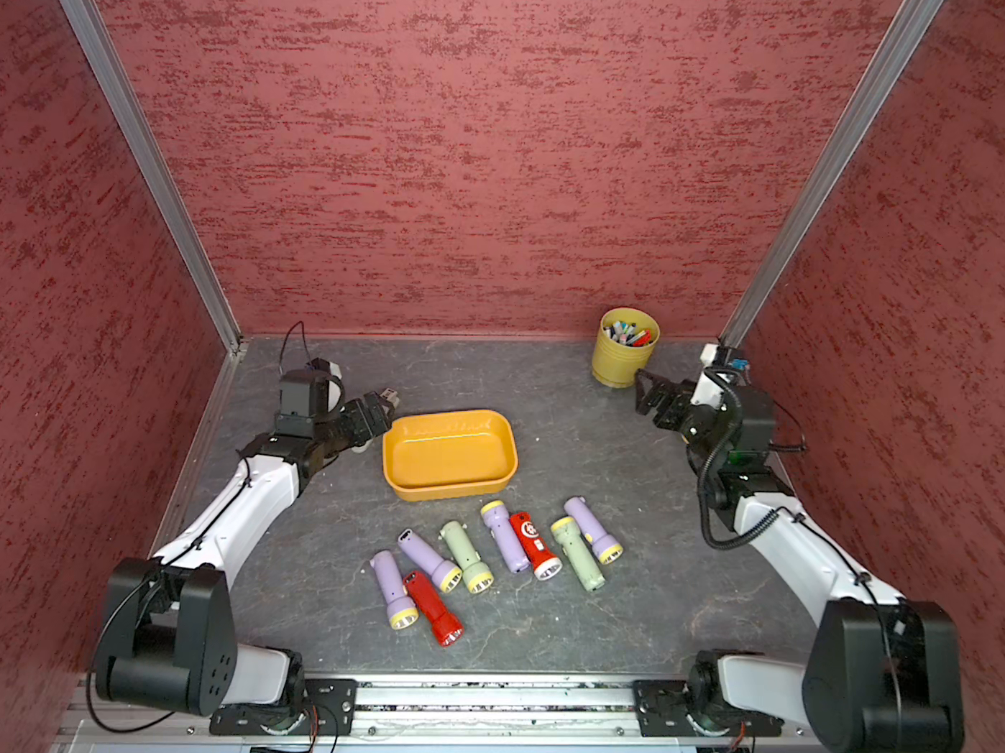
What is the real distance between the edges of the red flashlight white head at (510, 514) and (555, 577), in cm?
12.6
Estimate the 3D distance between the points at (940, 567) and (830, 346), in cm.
39.1
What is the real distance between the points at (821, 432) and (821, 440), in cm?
1.3
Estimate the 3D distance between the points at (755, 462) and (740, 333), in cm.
68.9
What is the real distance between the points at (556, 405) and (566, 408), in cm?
2.2
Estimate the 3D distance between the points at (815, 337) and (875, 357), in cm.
15.0
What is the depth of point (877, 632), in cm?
42.2
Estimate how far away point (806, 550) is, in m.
0.518
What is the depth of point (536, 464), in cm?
102.5
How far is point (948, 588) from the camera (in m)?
0.716
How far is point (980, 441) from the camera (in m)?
0.672
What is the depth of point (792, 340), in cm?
105.3
